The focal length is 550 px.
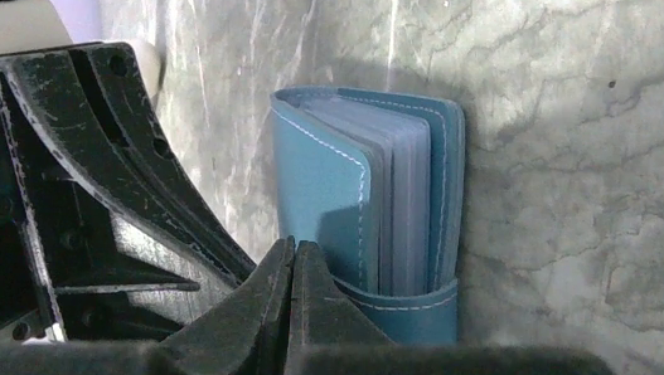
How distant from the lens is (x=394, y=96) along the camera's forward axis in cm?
14.4

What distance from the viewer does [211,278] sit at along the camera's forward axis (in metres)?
0.167

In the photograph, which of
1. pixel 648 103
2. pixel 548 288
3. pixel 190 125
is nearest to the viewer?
pixel 648 103

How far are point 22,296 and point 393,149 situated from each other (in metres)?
0.138

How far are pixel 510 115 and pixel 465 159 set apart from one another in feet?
0.058

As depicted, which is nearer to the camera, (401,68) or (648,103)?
(648,103)

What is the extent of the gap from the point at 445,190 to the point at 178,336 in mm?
72

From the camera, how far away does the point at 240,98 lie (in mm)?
268

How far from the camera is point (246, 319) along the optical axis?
0.088 meters

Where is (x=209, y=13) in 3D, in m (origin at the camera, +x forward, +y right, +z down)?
(0.291, -0.066, -0.094)

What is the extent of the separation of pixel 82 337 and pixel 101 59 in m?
0.093

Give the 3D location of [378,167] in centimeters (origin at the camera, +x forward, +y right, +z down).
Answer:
(12.6, 1.1, -0.4)

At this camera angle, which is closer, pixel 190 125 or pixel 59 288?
pixel 59 288

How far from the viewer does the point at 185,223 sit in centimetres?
17.6

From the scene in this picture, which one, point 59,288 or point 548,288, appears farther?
point 59,288

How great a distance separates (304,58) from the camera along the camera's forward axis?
0.198 meters

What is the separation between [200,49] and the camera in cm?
31.8

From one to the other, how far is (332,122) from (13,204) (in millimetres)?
103

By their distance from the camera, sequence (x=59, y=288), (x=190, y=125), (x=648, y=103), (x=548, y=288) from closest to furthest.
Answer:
(x=648, y=103) → (x=548, y=288) → (x=59, y=288) → (x=190, y=125)

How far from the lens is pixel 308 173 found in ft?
0.504

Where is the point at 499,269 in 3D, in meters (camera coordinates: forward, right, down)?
(0.124, 0.038, 0.019)

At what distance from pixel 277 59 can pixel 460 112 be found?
0.112 m

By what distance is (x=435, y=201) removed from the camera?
131 millimetres
